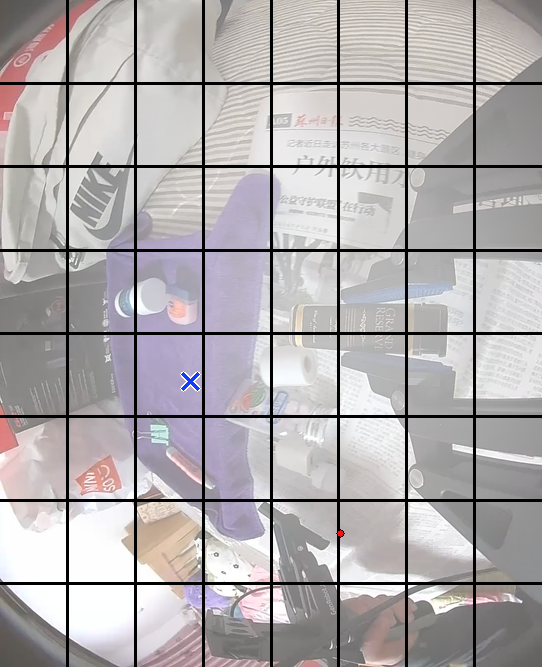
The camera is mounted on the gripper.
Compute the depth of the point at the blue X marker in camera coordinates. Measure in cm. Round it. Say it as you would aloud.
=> twenty-six centimetres
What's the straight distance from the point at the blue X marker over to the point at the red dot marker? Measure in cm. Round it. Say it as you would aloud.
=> twenty-three centimetres
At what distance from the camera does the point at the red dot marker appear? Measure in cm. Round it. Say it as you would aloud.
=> twenty centimetres
